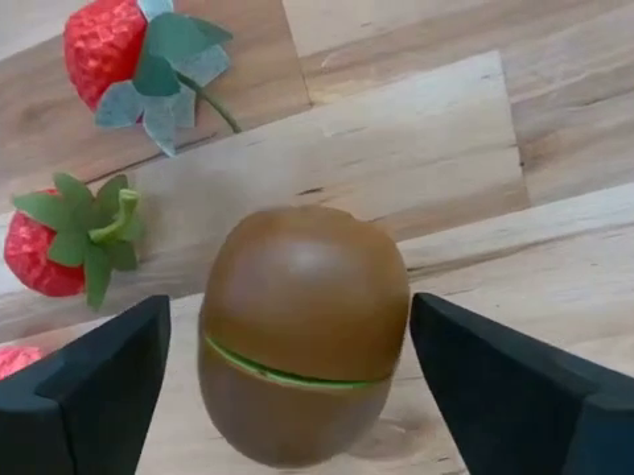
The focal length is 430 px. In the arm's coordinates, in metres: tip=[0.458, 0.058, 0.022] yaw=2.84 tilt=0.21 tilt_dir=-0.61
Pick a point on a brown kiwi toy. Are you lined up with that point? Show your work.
Brown kiwi toy: pixel (304, 312)
Going straight down, the gripper lands at: (296, 310)
Error right in the picture ≈ 0.004 m
Error up in the picture ≈ 0.008 m
Picture right, in the arm's axes = (cos(yaw), sin(yaw)) = (cos(2.84), sin(2.84)) = (-0.955, 0.297)
Picture up, in the arm's axes = (-sin(yaw), cos(yaw)) = (-0.297, -0.955)
Move = error right × picture right + error up × picture up = 0.004 × (-0.955, 0.297) + 0.008 × (-0.297, -0.955) = (-0.006, -0.006) m
New position = tip + move = (0.458, 0.058) + (-0.006, -0.006) = (0.452, 0.052) m
Distance to move = √((-0.006)² + (-0.006)²) = 0.008 m
Lined up (within 0.02 m)? 0.008 < 0.02, so yes
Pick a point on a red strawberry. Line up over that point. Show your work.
Red strawberry: pixel (105, 28)
Going straight down, the gripper lands at: (296, 310)
Error right in the picture ≈ -0.045 m
Error up in the picture ≈ 0.067 m
Picture right, in the arm's axes = (cos(yaw), sin(yaw)) = (cos(2.84), sin(2.84)) = (-0.955, 0.297)
Picture up, in the arm's axes = (-sin(yaw), cos(yaw)) = (-0.297, -0.955)
Move = error right × picture right + error up × picture up = -0.045 × (-0.955, 0.297) + 0.067 × (-0.297, -0.955) = (0.023, -0.077) m
New position = tip + move = (0.458, 0.058) + (0.023, -0.077) = (0.481, -0.019) m
Distance to move = √(0.023² + (-0.077)²) = 0.080 m
Lined up before moving (within 0.02 m)? 0.080 ≥ 0.02, so no
